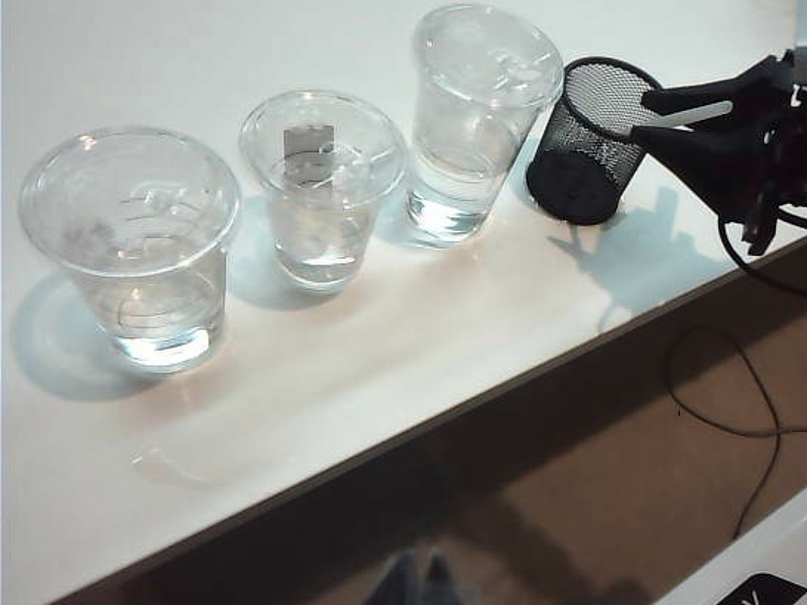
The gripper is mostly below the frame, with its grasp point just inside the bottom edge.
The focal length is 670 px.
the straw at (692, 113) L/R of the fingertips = right
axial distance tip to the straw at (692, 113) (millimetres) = 401
